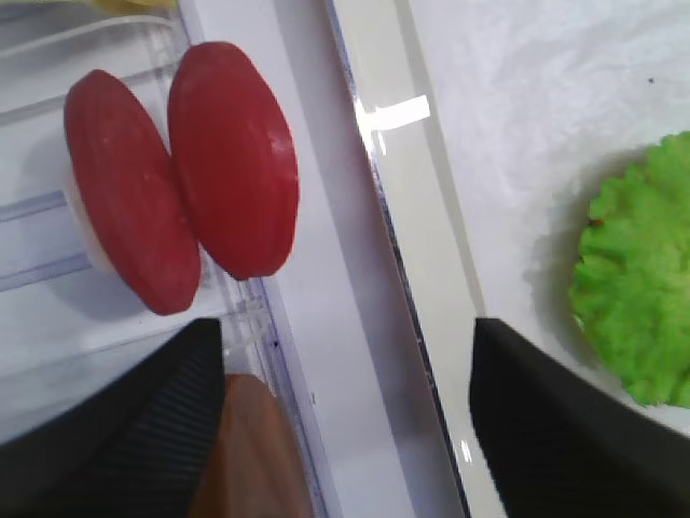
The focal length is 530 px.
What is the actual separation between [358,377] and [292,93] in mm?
129

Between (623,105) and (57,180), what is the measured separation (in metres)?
0.25

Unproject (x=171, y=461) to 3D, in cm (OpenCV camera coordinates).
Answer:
(-2.9, 3.8, 9.0)

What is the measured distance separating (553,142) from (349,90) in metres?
0.09

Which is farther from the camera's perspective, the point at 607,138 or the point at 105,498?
the point at 607,138

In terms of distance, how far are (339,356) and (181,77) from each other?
0.439ft

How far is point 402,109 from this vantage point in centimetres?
22.8

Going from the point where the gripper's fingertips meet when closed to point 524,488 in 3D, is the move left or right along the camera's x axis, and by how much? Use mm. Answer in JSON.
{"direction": "right", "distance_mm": 29}

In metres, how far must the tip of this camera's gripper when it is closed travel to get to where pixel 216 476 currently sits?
0.06

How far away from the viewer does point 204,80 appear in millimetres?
170

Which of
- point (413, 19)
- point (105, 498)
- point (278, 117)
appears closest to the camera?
point (105, 498)

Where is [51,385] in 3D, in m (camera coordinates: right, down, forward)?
(-0.130, 0.067, 0.236)

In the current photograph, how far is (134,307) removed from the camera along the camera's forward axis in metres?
0.23

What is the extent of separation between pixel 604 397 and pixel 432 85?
0.17 m

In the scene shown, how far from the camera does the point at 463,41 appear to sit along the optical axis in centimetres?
22.6

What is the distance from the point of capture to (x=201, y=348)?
0.335ft

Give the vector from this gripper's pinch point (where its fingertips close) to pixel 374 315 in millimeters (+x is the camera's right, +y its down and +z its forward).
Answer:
(12, 9, 116)

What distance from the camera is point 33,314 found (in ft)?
0.77

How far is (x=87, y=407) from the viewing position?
0.08m

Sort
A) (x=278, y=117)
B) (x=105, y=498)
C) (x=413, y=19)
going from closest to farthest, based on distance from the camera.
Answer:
(x=105, y=498), (x=278, y=117), (x=413, y=19)

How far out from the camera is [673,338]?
0.717 feet

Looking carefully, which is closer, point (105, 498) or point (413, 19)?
point (105, 498)

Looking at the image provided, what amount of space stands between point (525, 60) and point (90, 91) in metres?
0.17

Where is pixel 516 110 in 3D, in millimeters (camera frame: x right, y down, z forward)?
(74, -53, 229)

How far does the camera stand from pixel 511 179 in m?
0.23

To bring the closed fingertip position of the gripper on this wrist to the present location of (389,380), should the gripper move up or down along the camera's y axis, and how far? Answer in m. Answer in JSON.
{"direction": "down", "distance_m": 0.038}
